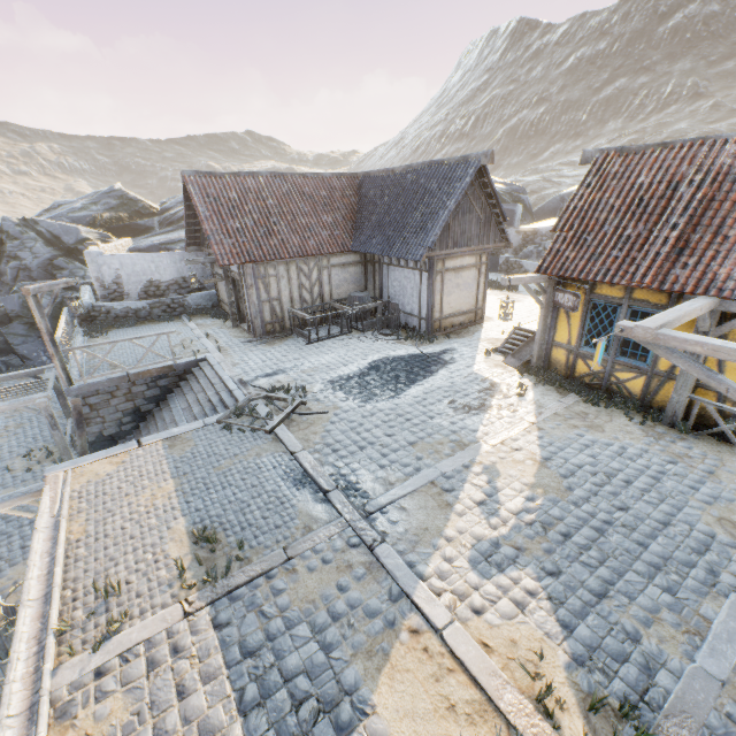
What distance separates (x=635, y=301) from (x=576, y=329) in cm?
151

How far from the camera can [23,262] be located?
21.3 m

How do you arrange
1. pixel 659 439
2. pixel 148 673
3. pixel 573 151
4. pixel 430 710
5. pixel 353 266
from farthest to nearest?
1. pixel 573 151
2. pixel 353 266
3. pixel 659 439
4. pixel 148 673
5. pixel 430 710

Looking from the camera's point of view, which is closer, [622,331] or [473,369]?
[622,331]

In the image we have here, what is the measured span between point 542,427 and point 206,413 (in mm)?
8847

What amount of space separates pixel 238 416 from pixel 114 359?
7152mm

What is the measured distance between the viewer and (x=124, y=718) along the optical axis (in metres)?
3.81

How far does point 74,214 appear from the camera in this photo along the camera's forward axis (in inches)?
1035

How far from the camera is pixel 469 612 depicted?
15.3ft

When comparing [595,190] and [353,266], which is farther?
[353,266]

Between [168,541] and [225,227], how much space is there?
11138 mm

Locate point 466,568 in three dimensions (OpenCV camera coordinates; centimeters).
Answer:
(139, 284, 521)

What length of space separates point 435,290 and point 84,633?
12.2 m

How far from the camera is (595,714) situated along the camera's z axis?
3.70 meters

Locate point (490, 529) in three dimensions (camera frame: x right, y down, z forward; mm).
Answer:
(1936, 2554, 5816)

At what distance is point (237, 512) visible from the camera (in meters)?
6.36

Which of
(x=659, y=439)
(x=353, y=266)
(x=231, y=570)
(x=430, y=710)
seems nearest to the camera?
(x=430, y=710)

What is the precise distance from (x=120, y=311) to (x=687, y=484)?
20543mm

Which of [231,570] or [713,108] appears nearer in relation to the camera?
[231,570]

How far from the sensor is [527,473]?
22.9ft

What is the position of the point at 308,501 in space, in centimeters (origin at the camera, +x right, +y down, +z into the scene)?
(-105, 238, 653)

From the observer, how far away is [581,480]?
6.75 m

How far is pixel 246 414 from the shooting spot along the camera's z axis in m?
8.99
